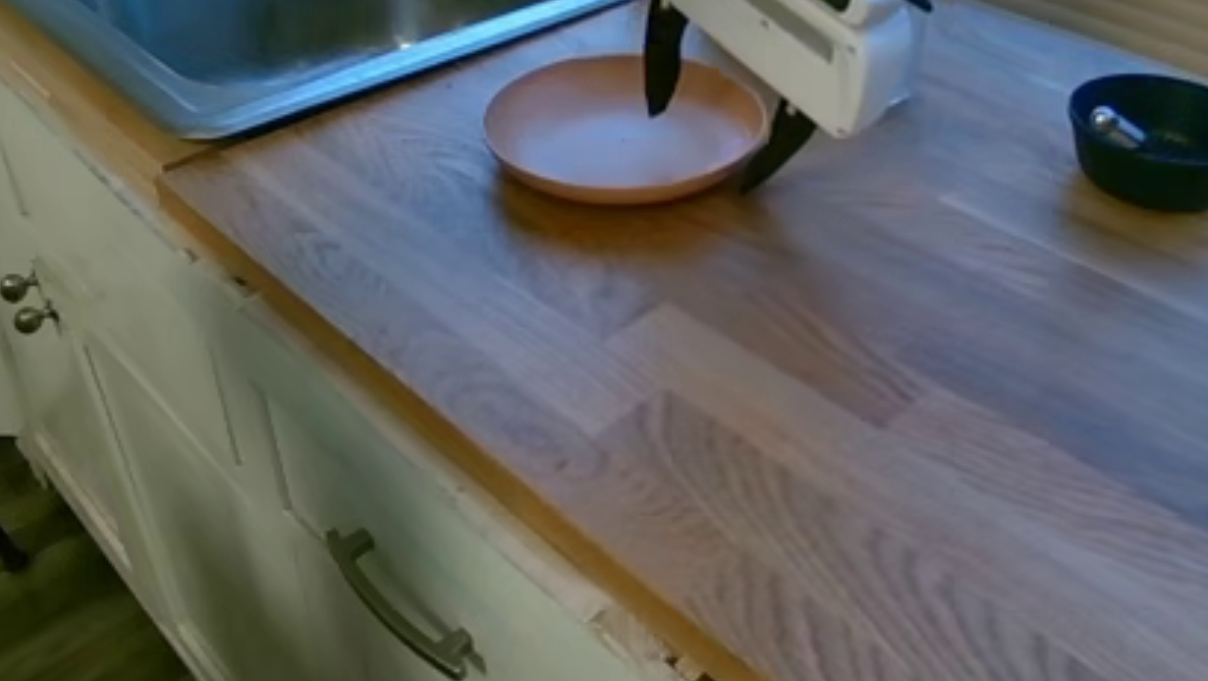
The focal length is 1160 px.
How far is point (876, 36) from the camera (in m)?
0.60
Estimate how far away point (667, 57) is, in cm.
73.4
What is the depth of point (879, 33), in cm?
60.4
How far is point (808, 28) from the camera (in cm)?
63.4
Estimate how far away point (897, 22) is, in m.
0.61
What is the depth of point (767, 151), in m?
0.70
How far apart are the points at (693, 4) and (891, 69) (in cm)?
13.2
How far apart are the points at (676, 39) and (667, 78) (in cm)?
3.3
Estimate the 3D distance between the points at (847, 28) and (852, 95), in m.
0.04
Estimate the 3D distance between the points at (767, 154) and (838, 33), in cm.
11.5
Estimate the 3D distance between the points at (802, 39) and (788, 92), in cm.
3.6
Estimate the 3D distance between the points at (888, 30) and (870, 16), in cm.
3.0
